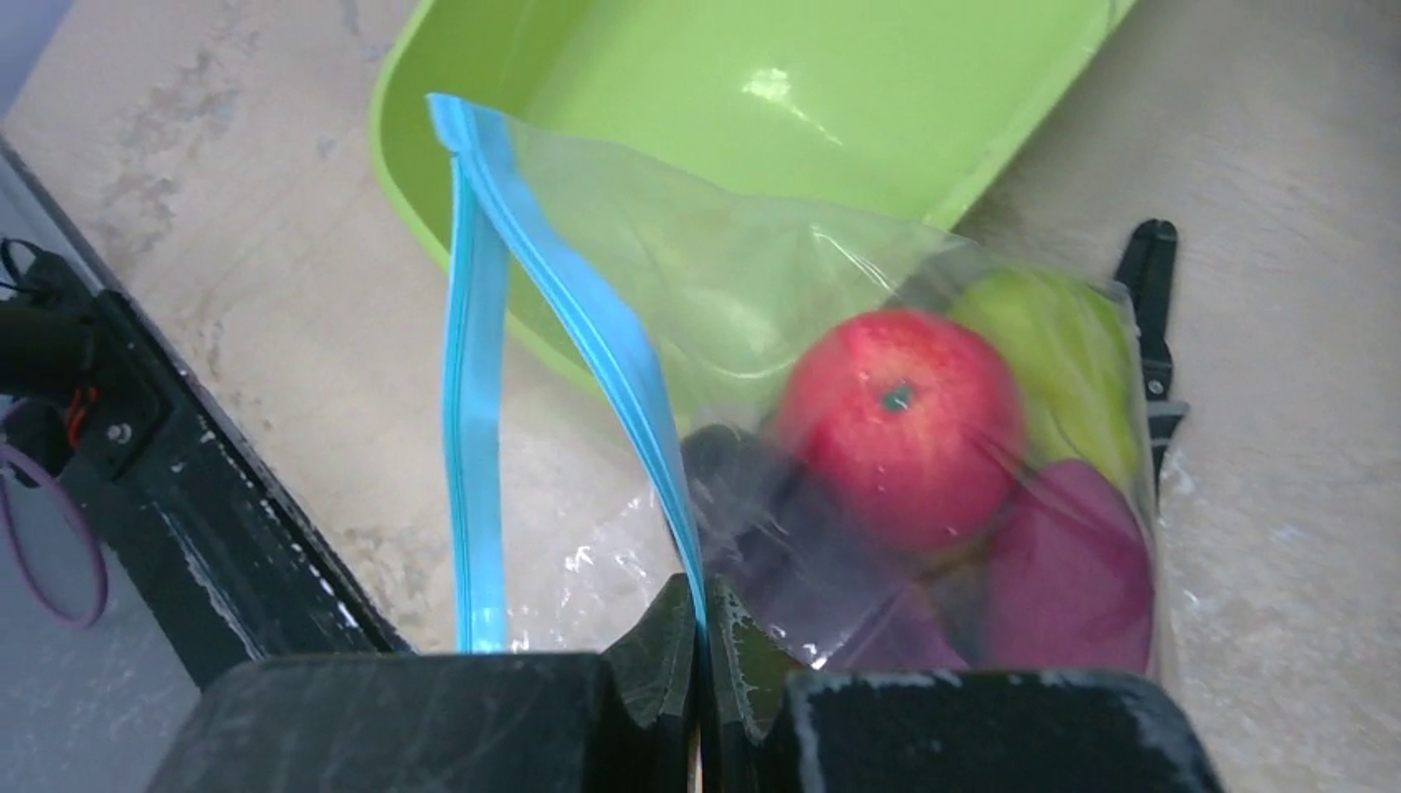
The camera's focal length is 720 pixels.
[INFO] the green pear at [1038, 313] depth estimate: 22.6 centimetres
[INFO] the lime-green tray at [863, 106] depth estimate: 35.3 centimetres
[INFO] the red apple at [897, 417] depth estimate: 20.2 centimetres
